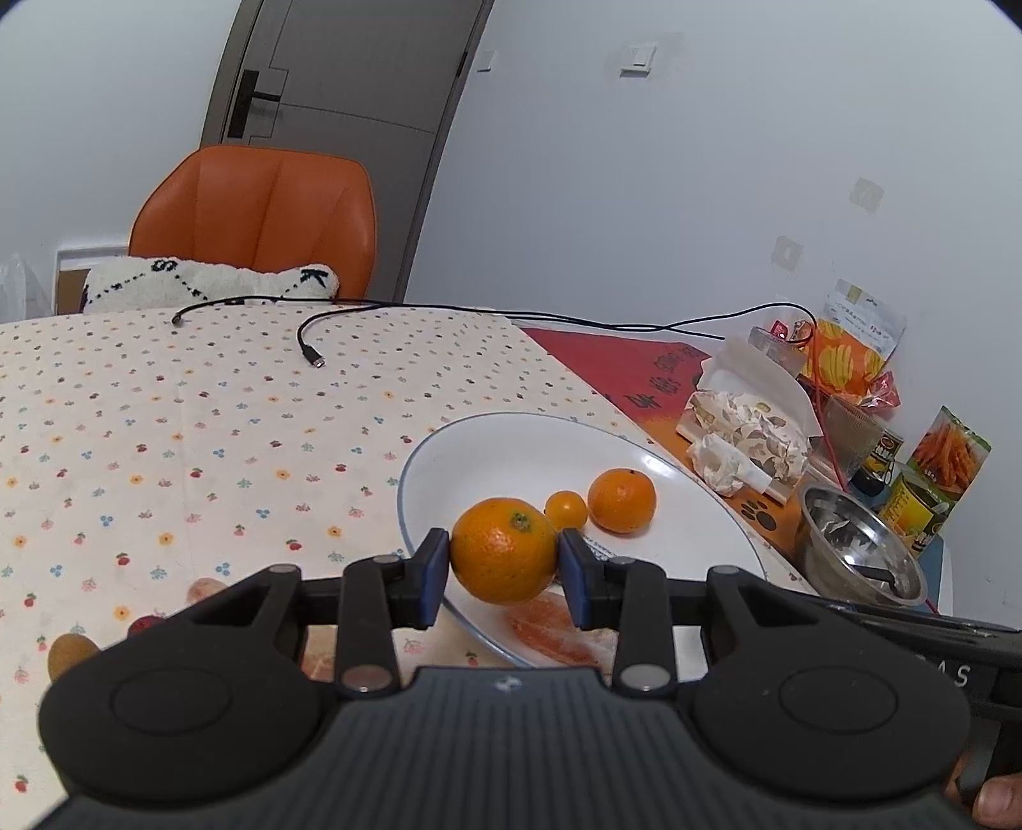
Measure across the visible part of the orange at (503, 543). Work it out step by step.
Real size ≈ 3.4 cm
Opposite edges: (503, 498), (503, 604)
Size in the image = 604 - 498 = 106 px
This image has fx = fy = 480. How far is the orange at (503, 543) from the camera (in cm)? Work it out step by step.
Depth = focal length * real size / size in the image = 480 * 3.4 / 106 = 15.4 cm
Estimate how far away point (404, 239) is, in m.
1.721
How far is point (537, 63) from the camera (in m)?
1.150
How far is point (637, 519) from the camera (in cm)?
27.3
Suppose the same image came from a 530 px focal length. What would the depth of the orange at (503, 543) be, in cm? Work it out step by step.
Depth = focal length * real size / size in the image = 530 * 3.4 / 106 = 17.0 cm
